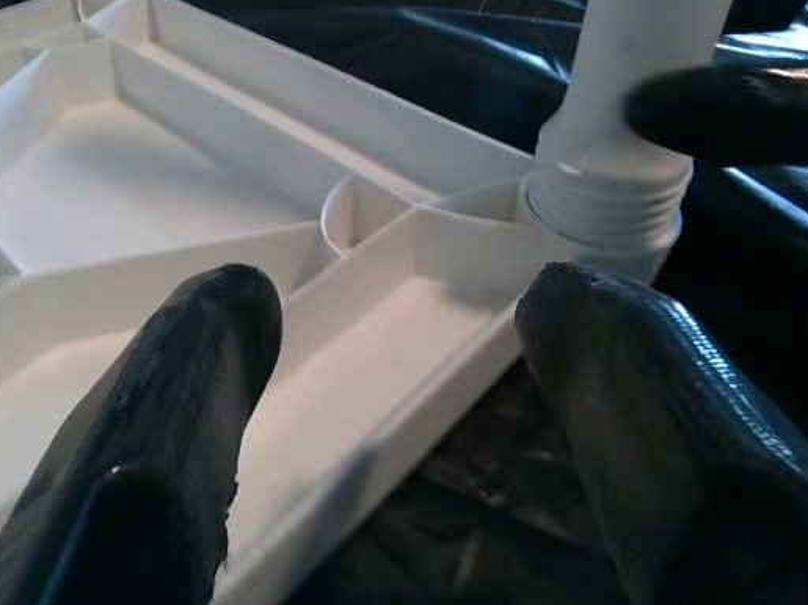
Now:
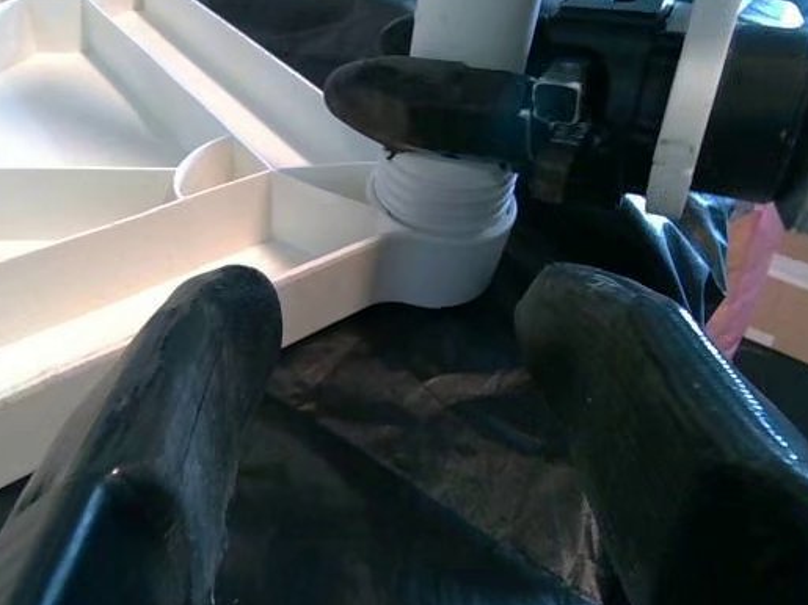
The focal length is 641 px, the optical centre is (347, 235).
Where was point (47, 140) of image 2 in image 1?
[133, 206]
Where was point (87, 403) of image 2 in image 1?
on the gripper
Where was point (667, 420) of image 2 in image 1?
on the gripper
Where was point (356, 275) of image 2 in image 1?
hidden
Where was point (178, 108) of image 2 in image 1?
[272, 150]
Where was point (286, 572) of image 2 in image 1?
out of view
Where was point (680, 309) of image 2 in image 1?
on the gripper
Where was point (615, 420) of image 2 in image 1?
on the gripper
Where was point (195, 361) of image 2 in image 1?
on the gripper
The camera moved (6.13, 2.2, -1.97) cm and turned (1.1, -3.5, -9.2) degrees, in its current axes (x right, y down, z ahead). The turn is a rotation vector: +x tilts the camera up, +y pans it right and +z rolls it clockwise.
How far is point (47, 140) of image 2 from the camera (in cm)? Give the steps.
Same point in image 1: (133, 206)
Lens distortion: small
Without the rotation = (133, 206) rotated by (-1.1, 3.5, 9.2) degrees = (182, 189)
Shift in x = 182 − 47 = 135 px
Pixels from centre = 182 − 347 = -165 px
Depth = (focal length × move right − pixels from centre × move ahead) ÷ shift = (641 × 6.13 − (-165) × (-1.97)) ÷ 135 = (3929.33 − 325.05) ÷ 135 = 3604.28 ÷ 135 = 26.7 cm
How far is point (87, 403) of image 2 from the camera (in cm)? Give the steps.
Same point in image 1: it moves with the camera, so can't triangulate
Depth by eye ≈ 6.7 cm
